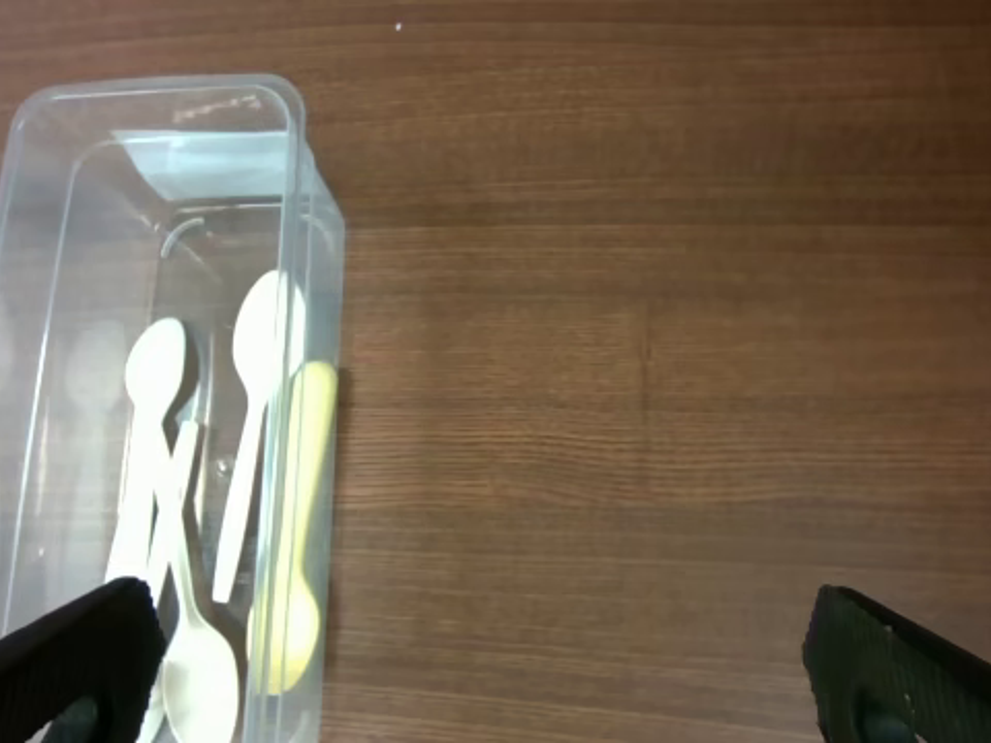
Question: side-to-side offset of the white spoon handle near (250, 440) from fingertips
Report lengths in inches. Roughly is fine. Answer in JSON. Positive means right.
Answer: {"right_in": -5}

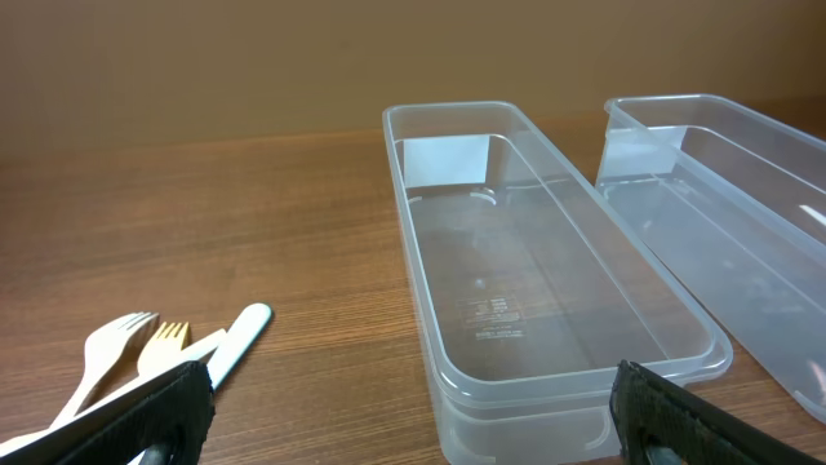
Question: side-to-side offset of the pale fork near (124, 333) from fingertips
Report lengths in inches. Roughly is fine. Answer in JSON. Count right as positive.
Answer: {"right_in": -8}

